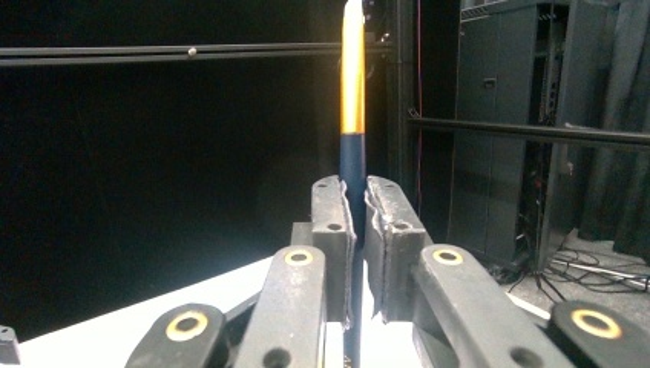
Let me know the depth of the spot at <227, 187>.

about 3.7 feet

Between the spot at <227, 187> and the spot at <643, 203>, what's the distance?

about 6.1 feet

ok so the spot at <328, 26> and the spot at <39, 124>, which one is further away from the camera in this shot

the spot at <328, 26>

